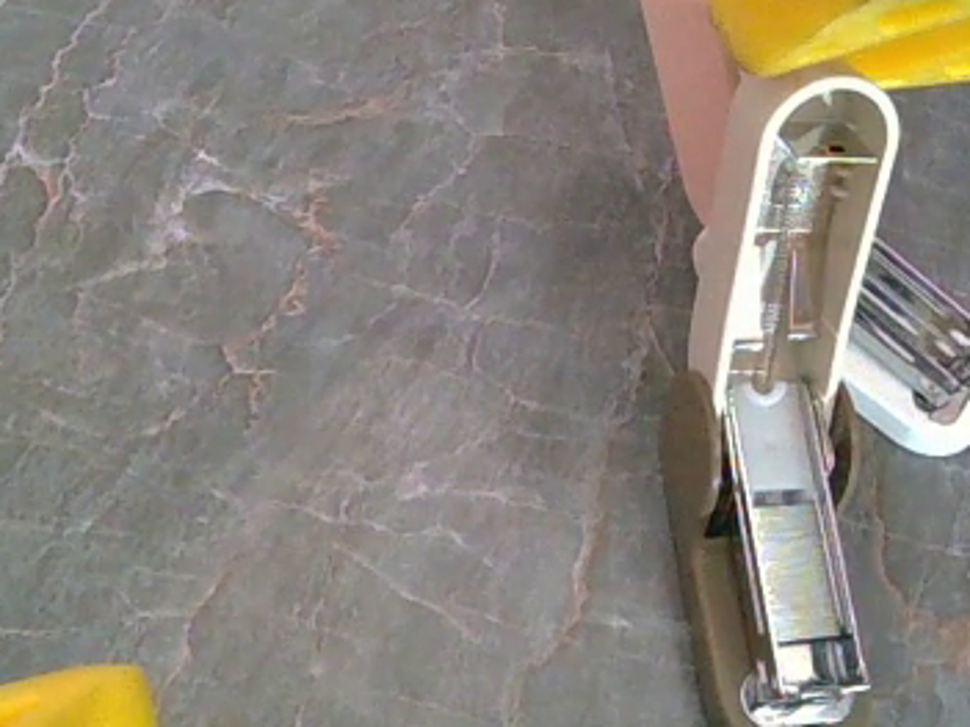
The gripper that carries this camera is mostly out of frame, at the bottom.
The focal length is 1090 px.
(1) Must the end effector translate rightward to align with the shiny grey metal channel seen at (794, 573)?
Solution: yes
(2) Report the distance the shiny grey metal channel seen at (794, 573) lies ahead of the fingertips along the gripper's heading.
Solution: 73 mm
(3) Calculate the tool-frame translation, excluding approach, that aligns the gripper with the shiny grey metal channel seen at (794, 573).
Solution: right 29 mm, down 43 mm
